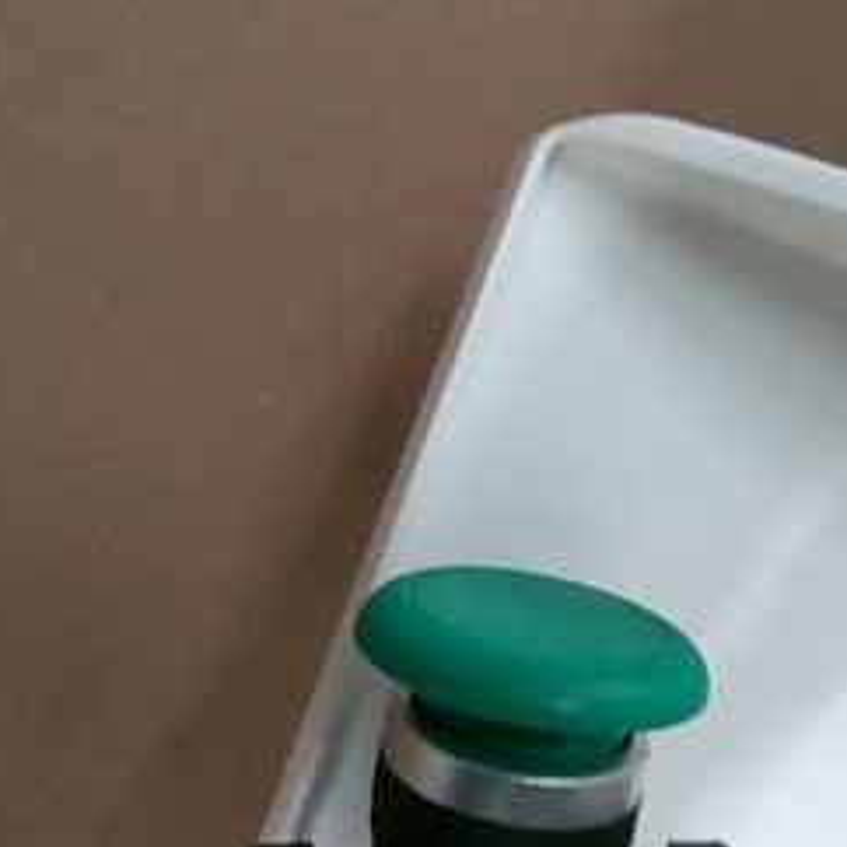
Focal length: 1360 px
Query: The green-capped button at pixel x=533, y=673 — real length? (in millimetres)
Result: 36 millimetres
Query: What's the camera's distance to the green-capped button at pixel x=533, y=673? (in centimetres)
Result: 13.4 centimetres
